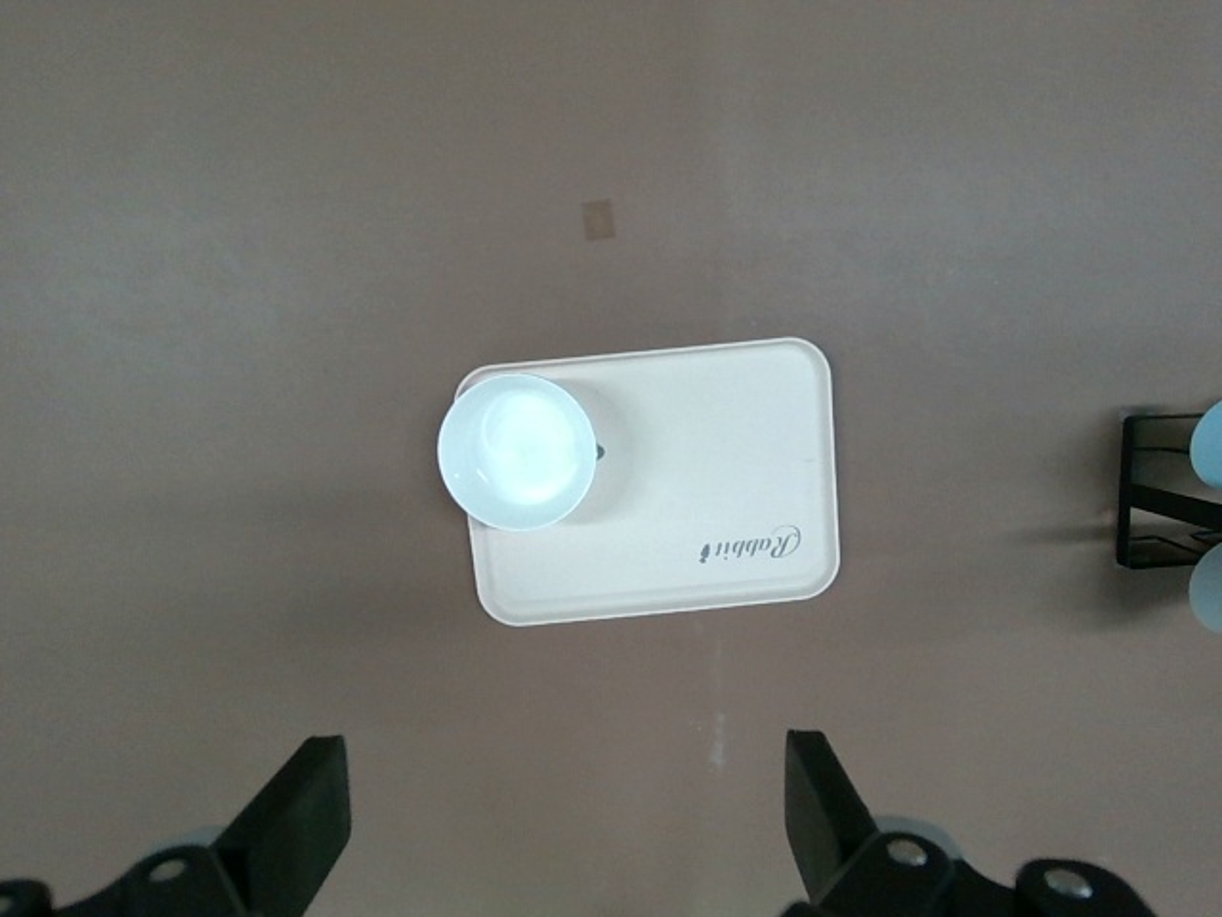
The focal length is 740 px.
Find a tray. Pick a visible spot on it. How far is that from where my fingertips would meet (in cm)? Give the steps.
Where the fingertips would meet: at (570, 746), depth ≈ 16.4 cm
Tray: at (747, 461), depth ≈ 61.3 cm
Ahead = object depth - fingertip depth = 61.3 - 16.4 = 44.9 cm
Right of the fingertips ≈ 11.8 cm
Down from the fingertips ≈ -6.7 cm
Total distance = sqrt(ahead^2 + right^2 + down^2) = sqrt(44.9^2 + 11.8^2 + (-6.7)^2) = 46.9 cm
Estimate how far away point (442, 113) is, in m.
0.569
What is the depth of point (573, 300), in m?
0.592
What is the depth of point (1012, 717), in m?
0.652
